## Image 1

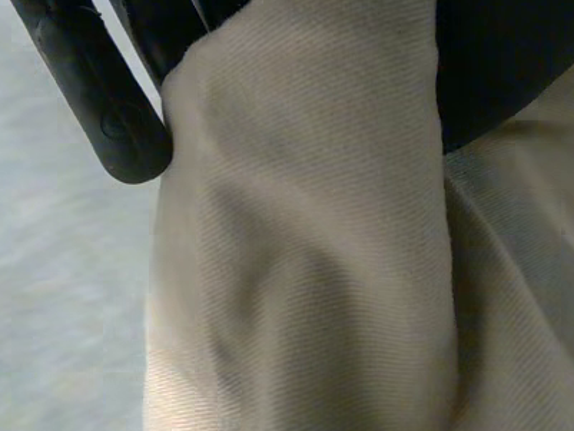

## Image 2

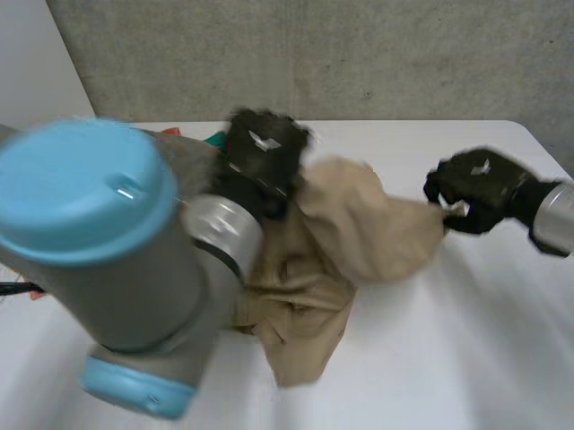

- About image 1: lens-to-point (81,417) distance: 66.0 cm
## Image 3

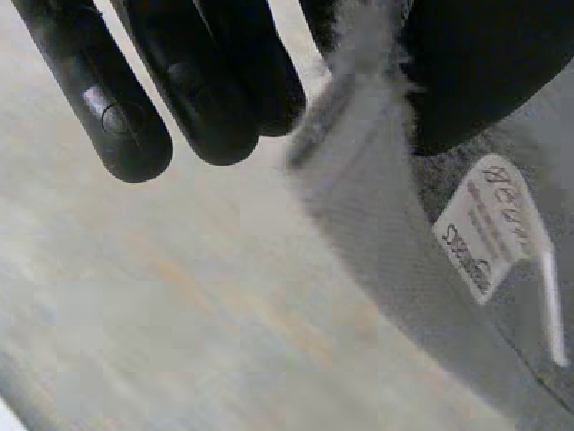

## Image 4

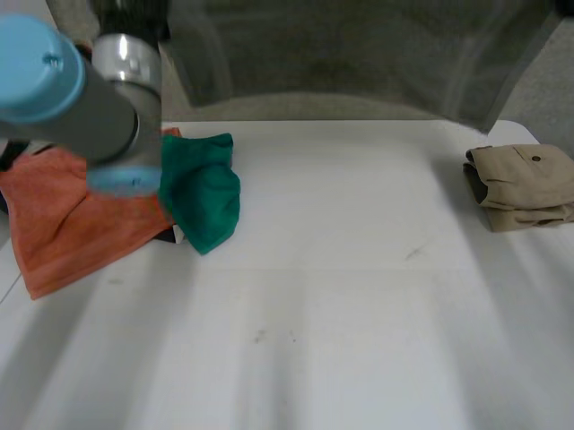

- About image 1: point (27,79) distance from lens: 63.1 cm
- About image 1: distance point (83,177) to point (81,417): 27.6 cm
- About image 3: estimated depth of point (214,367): 56.9 cm
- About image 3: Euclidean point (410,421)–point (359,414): 4.5 cm
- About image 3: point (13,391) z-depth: 63.4 cm
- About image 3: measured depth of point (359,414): 52.6 cm
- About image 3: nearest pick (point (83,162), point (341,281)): point (341,281)
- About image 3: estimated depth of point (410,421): 51.3 cm
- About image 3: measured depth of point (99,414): 60.1 cm
